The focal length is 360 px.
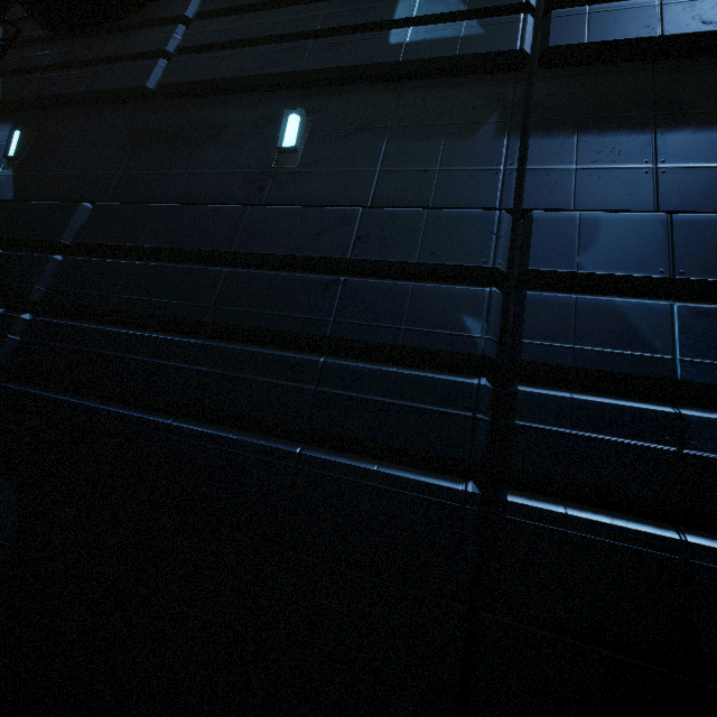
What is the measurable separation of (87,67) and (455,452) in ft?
31.0

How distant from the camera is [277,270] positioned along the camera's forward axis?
4.41 metres

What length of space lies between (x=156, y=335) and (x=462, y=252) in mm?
3585

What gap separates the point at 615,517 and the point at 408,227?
3223 millimetres

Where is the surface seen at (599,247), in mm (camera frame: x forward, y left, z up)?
(3391, -2283, 1054)

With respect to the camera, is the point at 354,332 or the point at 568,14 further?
the point at 568,14

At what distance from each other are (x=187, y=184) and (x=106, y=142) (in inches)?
89.5

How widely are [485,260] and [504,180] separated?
125 cm

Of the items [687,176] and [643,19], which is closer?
[687,176]

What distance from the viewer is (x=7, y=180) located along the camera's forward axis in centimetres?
647

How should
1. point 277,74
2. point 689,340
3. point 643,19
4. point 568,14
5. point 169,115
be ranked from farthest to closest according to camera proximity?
point 169,115 → point 277,74 → point 568,14 → point 643,19 → point 689,340

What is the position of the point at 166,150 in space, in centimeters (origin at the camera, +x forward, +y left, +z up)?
(573, 307, 332)

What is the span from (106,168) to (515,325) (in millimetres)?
6805

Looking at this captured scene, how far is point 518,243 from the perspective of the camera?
3.88m

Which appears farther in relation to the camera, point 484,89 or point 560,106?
point 484,89

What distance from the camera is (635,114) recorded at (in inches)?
159

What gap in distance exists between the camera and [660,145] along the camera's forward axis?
3.85 metres

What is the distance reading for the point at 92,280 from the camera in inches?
188

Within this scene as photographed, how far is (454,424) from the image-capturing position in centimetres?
313

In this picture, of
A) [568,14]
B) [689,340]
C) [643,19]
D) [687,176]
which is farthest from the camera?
[568,14]

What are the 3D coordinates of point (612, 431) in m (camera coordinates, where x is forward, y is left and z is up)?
(2.85, -2.02, -0.58)

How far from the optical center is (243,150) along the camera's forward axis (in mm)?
5320

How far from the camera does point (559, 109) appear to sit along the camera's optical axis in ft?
14.1
